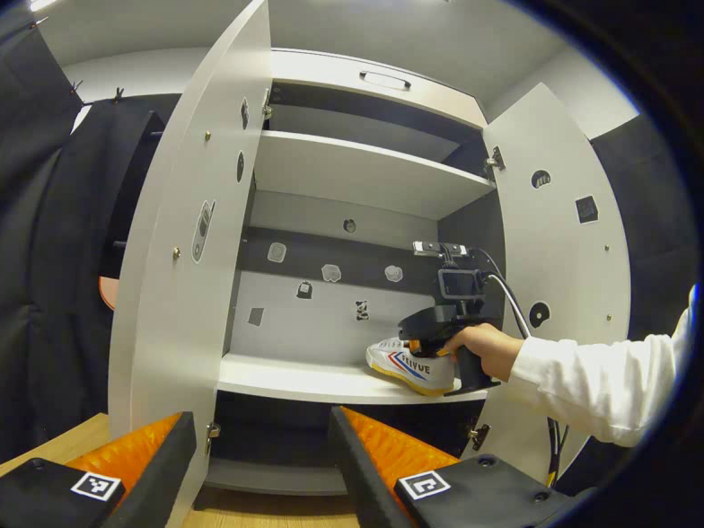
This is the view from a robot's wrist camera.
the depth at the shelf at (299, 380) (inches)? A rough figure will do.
17 in
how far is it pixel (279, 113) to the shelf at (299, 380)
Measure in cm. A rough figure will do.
65 cm
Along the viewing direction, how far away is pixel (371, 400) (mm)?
396 mm
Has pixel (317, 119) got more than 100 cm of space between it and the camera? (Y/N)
N
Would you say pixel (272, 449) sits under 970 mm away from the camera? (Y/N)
Y
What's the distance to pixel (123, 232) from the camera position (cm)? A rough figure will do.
70 cm
